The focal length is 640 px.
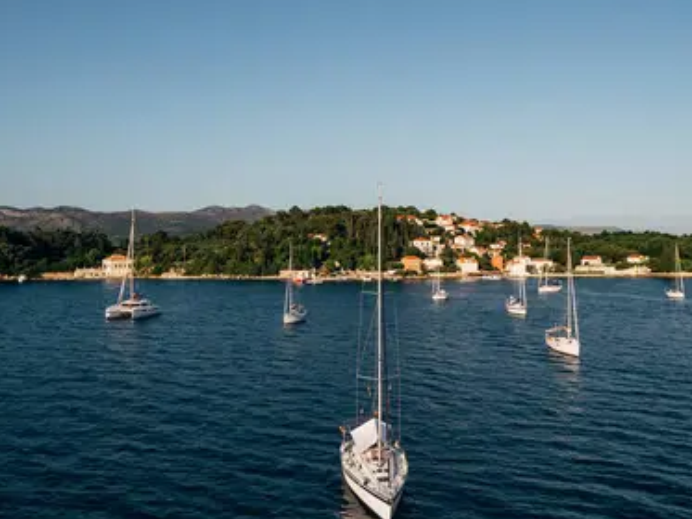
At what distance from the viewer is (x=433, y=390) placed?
59242 mm

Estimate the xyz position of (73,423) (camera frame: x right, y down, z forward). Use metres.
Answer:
(-20.49, 12.44, 49.07)

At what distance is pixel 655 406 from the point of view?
52.0 m

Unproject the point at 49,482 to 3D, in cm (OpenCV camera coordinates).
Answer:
(-1677, 1272, 3691)

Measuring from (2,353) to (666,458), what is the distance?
74.1 meters

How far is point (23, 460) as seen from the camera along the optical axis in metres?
40.6

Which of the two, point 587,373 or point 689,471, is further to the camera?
point 587,373

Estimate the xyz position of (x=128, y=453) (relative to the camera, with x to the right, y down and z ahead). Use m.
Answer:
(-14.01, 12.62, 42.02)

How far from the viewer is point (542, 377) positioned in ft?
211

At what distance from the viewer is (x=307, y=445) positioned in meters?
42.9

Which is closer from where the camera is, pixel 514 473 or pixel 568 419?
pixel 514 473

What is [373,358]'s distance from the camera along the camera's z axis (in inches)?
2963

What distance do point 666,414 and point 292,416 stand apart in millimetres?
29595

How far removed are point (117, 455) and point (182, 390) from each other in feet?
59.2

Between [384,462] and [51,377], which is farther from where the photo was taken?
[51,377]

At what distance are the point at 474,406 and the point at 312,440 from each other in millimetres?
15707

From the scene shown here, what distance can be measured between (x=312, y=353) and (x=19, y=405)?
34.2 meters

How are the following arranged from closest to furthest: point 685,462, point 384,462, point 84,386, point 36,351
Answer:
point 384,462
point 685,462
point 84,386
point 36,351

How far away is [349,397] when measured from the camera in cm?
5640

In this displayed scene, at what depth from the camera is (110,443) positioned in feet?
144

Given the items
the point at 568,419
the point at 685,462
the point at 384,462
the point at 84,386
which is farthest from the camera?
the point at 84,386

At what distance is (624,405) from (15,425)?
48088 millimetres

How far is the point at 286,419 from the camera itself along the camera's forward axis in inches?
1940
